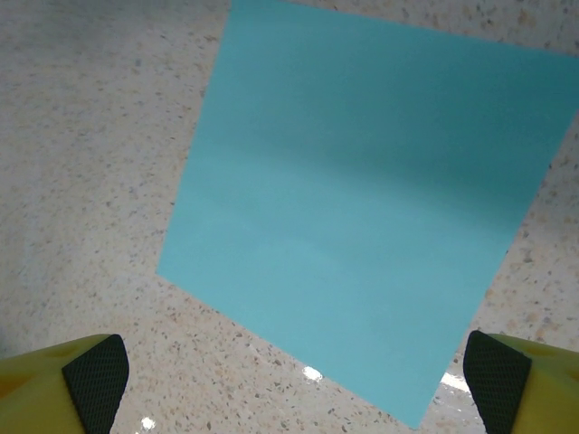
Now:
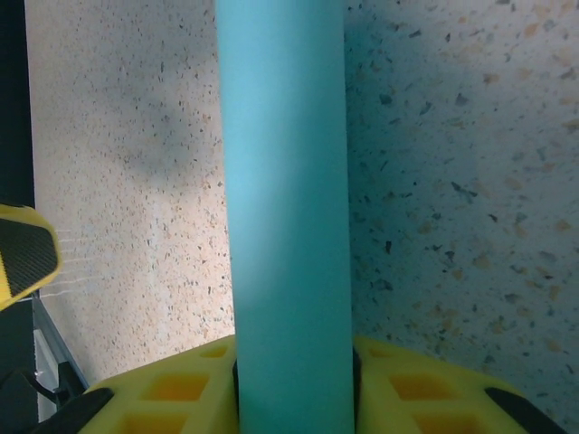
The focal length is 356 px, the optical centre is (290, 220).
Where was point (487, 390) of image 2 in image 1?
on the gripper
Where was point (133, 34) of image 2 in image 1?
[101, 28]
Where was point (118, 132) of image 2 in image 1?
[72, 108]
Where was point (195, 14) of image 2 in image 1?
[180, 32]
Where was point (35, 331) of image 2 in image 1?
out of view
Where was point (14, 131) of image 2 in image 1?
out of view
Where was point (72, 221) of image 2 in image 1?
out of view
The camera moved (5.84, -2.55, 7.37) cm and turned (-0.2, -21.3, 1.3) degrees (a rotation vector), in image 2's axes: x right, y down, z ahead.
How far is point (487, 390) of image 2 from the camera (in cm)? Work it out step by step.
In image 1: it moves with the camera, so can't triangulate
Depth ~ 6.2 cm
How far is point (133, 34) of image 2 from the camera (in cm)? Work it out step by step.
In image 1: (101, 28)
Lens distortion: small
Without the rotation = (101, 28) rotated by (0.2, 21.3, -1.3) degrees = (245, 51)
Disparity in x = 245 - 133 = 112 px
Pixels from centre = 245 - 290 = -45 px
Depth = (focal length * move right - pixels from centre * move ahead) / disparity = (356 * 5.84 - (-45) * 7.37) / 112 = (2079.04 - (-331.65)) / 112 = 2410.69 / 112 = 21.5 cm
